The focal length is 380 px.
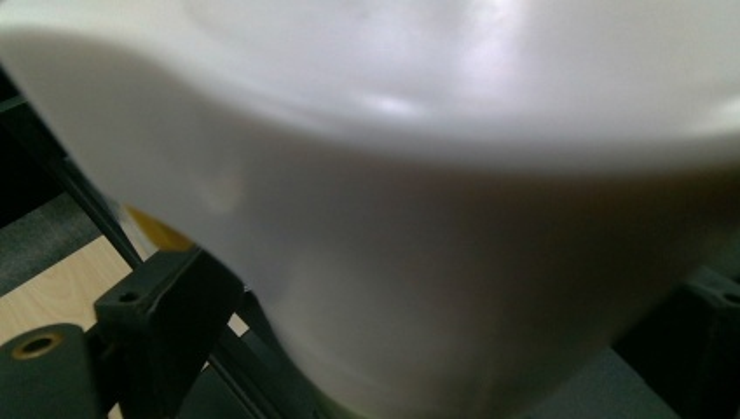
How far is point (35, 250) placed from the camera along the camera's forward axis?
4.593ft

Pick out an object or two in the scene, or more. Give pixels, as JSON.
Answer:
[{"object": "white jar lid", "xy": [437, 217]}]

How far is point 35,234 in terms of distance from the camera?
1434mm
